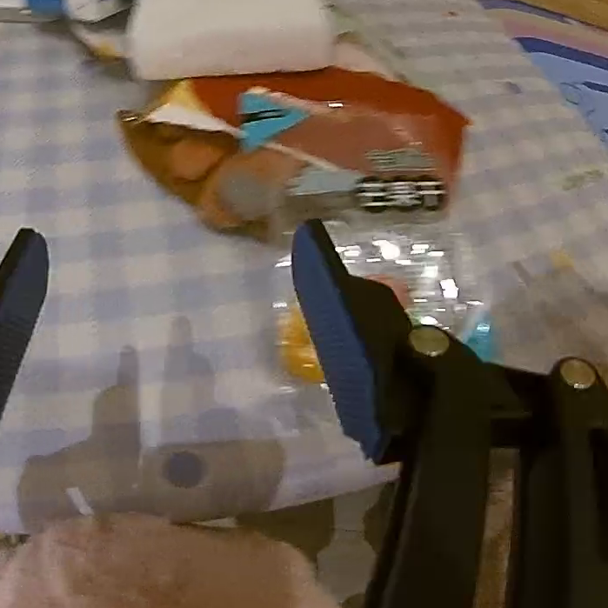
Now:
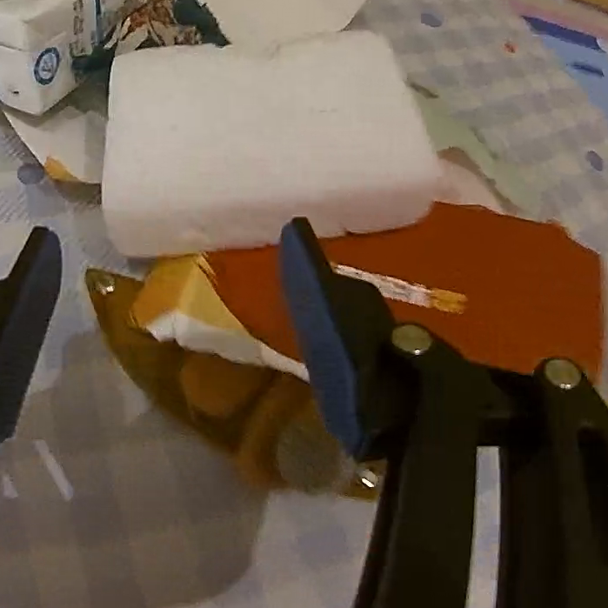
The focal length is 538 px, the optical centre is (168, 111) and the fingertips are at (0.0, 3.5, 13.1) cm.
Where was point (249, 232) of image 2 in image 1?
[213, 58]
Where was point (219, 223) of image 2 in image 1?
[197, 56]
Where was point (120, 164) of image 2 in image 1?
[142, 28]
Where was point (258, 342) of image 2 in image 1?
[218, 118]
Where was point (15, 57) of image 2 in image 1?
out of view
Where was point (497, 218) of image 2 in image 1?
[389, 82]
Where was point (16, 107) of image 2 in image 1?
[81, 18]
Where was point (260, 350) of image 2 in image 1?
[220, 124]
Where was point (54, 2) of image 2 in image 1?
out of view
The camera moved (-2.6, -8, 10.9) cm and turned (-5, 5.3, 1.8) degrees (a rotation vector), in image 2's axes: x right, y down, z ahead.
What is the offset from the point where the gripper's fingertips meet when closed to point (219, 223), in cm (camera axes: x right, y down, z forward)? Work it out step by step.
In image 1: (197, 56)
Lens distortion: small
Corrected for the turn = (197, 56) rotated by (5, -5.3, -1.8) degrees = (145, 8)
Shift in y = 8 - 223 = -215 px
Pixels from centre = 8 - 111 = -103 px
Depth = (focal length · move down - pixels from centre · move ahead) / shift = (538 · (-8) - (-103) · 10.9) / (-215) = (-4304 - (-1122.7)) / (-215) = -3181.3 / (-215) = 14.8 cm
Right of the camera = (x - centre x) · depth / focal length = (219 - 168) · 14.8 / 538 = 1.4 cm
Down from the camera = (y - centre y) · depth / focal length = (223 - 111) · 14.8 / 538 = 3.1 cm
From the fingertips = (right, down, depth) - fingertips = (1.4, 3.1, 14.8) - (0.0, 3.5, 13.1) = (1.4, -0.4, 1.7) cm
Is that point where the fingertips would close? no
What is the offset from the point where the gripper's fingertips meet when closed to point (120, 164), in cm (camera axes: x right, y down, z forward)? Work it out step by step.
In image 1: (142, 28)
Lens distortion: small
Corrected for the turn = (142, 28) rotated by (5, -5.3, -1.8) degrees = (87, -20)
Shift in y = -20 - 164 = -184 px
Pixels from centre = -20 - 111 = -131 px
Depth = (focal length · move down - pixels from centre · move ahead) / shift = (538 · (-8) - (-131) · 10.9) / (-184) = (-4304 - (-1427.9)) / (-184) = -2876.1 / (-184) = 15.6 cm
Right of the camera = (x - centre x) · depth / focal length = (120 - 168) · 15.6 / 538 = -1.4 cm
Down from the camera = (y - centre y) · depth / focal length = (164 - 111) · 15.6 / 538 = 1.5 cm
From the fingertips = (right, down, depth) - fingertips = (-1.4, 1.5, 15.6) - (0.0, 3.5, 13.1) = (-1.4, -2.0, 2.5) cm
Is that point where the fingertips would close? no
